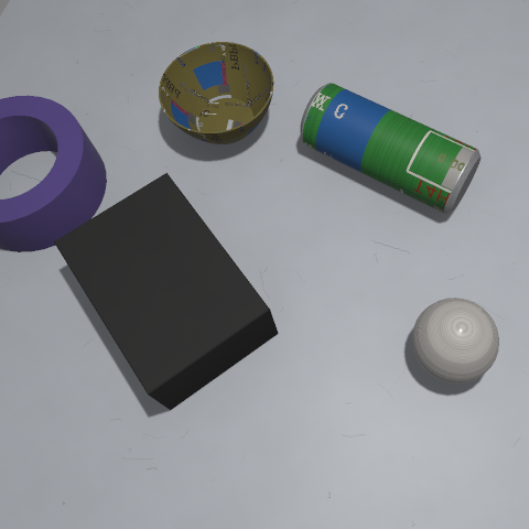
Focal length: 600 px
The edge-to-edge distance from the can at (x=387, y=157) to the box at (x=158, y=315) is 10cm.
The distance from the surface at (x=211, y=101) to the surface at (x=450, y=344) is 30cm.
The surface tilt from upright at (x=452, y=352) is 55°.
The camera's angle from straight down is 25°.
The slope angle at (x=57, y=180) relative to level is 0°.
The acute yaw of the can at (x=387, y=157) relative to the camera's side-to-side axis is 34°.
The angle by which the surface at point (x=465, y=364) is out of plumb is 41°.
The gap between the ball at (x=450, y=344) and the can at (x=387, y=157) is 7cm.
